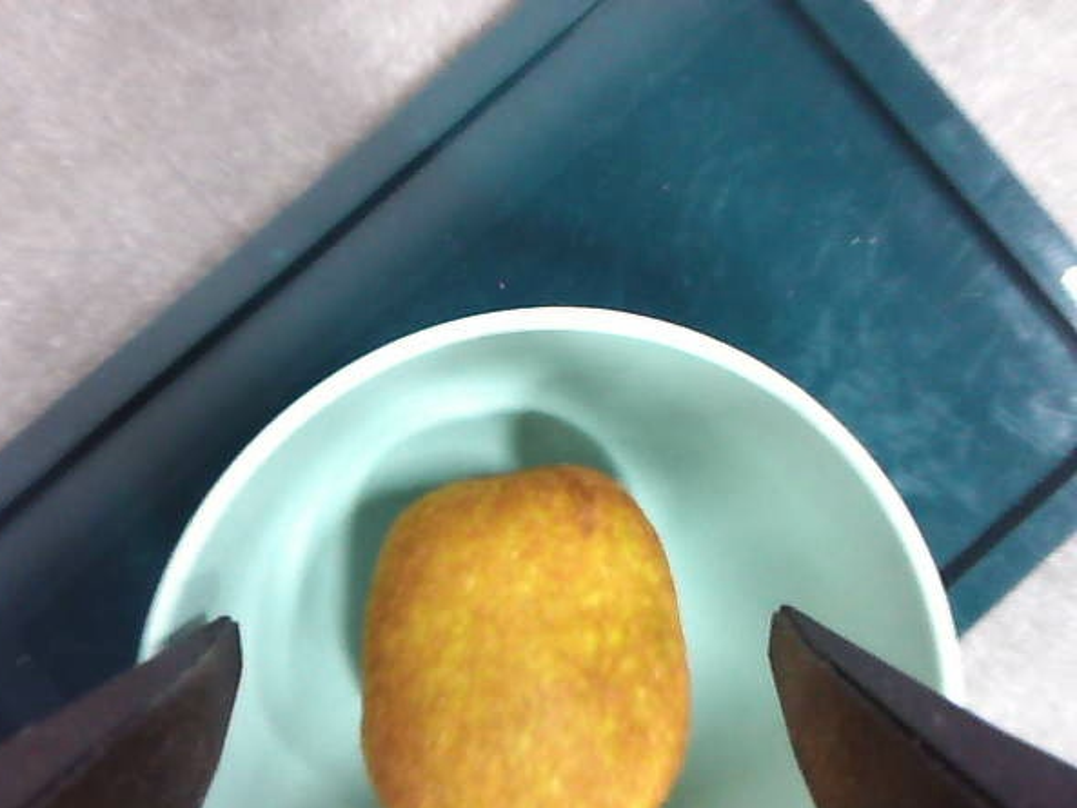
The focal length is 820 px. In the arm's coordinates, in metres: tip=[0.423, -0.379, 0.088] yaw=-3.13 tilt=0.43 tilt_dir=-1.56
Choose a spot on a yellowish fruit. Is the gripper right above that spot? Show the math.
Yellowish fruit: pixel (525, 663)
Spot straight below the gripper: (516, 627)
Offset right in the image ≈ 0.001 m
Offset up in the image ≈ -0.006 m
Image right, in the arm's axes = (cos(yaw), sin(yaw)) = (cos(-3.13), sin(-3.13)) = (-1.000, -0.012)
Image up, in the arm's axes = (-sin(yaw), cos(yaw)) = (0.012, -1.000)
Move = offset right · image right + offset up · image up = 0.001 · (-1.000, -0.012) + (-0.006) · (0.012, -1.000) = (-0.001, 0.006) m
New position = tip + move = (0.423, -0.379) + (-0.001, 0.006) = (0.422, -0.373) m
Distance to move = √((-0.001)² + 0.006²) = 0.006 m
Lined up (within 0.02 m)? 0.006 < 0.02, so yes
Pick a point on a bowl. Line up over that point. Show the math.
Bowl: pixel (770, 472)
Spot straight below the gripper: (516, 627)
Offset right in the image ≈ 0.045 m
Offset up in the image ≈ 0.024 m
Image right, in the arm's axes = (cos(yaw), sin(yaw)) = (cos(-3.13), sin(-3.13)) = (-1.000, -0.012)
Image up, in the arm's axes = (-sin(yaw), cos(yaw)) = (0.012, -1.000)
Move = offset right · image right + offset up · image up = 0.045 · (-1.000, -0.012) + 0.024 · (0.012, -1.000) = (-0.045, -0.025) m
New position = tip + move = (0.423, -0.379) + (-0.045, -0.025) = (0.378, -0.404) m
Distance to move = √((-0.045)² + (-0.025)²) = 0.051 m
Lined up before moving (within 0.02 m)? 0.051 ≥ 0.02, so no
